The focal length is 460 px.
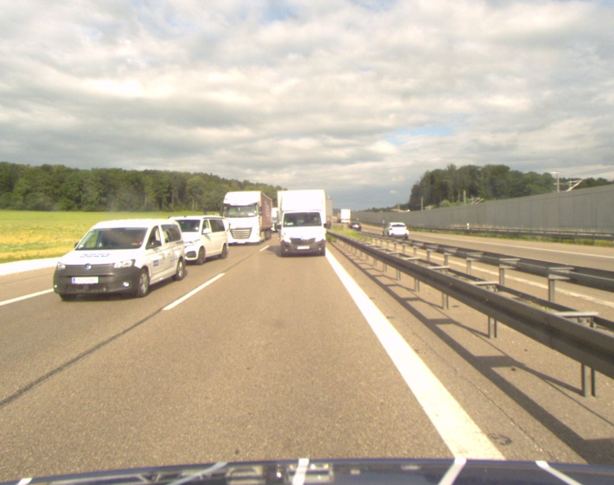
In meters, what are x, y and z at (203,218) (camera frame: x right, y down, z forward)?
(-4.36, -1.02, 19.32)

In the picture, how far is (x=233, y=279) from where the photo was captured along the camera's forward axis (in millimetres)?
13868

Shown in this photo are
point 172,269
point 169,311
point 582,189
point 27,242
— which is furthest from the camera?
point 27,242

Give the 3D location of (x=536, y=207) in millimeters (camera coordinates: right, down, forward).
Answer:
(23672, -3667, 47888)

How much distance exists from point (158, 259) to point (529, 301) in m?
8.34

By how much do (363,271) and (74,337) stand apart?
383 inches

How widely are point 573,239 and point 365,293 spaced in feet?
100

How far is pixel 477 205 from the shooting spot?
61.0 meters

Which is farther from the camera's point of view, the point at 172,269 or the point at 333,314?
the point at 172,269

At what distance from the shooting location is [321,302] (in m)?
9.58

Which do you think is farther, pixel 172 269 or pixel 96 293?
pixel 172 269

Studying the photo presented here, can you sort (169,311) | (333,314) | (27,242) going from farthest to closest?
1. (27,242)
2. (169,311)
3. (333,314)

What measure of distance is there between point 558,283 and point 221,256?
15.4 metres

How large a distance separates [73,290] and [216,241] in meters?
10.5

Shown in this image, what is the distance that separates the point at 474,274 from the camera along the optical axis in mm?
14334

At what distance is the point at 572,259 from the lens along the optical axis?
2002 cm

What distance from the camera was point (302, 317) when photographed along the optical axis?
8176 mm

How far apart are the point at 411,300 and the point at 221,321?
4.01 meters

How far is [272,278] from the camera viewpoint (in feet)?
45.2

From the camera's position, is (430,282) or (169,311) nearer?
(430,282)

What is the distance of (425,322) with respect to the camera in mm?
7579

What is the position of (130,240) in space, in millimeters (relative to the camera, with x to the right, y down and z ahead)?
(-4707, -72, 12316)

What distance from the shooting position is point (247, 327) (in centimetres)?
756
